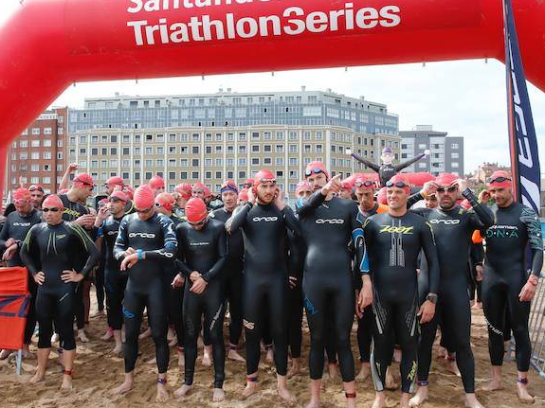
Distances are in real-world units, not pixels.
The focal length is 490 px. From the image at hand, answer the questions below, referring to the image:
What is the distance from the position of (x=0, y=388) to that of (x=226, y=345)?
294 cm

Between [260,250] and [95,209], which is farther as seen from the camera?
[95,209]

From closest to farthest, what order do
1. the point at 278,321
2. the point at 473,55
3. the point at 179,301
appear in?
the point at 278,321
the point at 179,301
the point at 473,55

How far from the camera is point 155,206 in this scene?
5.70m

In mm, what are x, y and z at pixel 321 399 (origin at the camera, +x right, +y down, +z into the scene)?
(471, 1927, 4906)

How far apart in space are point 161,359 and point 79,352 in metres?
1.99

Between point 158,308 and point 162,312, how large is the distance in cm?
7

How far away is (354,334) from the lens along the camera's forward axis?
7503mm

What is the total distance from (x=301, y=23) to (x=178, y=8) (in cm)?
176

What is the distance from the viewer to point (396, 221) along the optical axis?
4748mm

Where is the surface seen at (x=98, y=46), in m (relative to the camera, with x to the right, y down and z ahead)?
(-2.62, -2.36, 7.12)

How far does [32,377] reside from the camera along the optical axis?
207 inches

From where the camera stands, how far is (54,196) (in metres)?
5.43

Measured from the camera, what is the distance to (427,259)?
4741 millimetres

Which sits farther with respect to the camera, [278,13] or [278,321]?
[278,13]

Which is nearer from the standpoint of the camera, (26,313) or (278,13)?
(26,313)

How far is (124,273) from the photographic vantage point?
20.3 ft

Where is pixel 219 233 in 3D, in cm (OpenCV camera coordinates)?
(-56, 31, 513)

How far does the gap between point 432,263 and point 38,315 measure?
13.4 feet

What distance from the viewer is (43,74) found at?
24.0 feet

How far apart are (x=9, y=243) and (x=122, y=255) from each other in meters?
2.08

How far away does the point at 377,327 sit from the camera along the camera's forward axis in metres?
4.72

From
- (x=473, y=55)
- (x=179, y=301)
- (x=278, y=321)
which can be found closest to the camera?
(x=278, y=321)
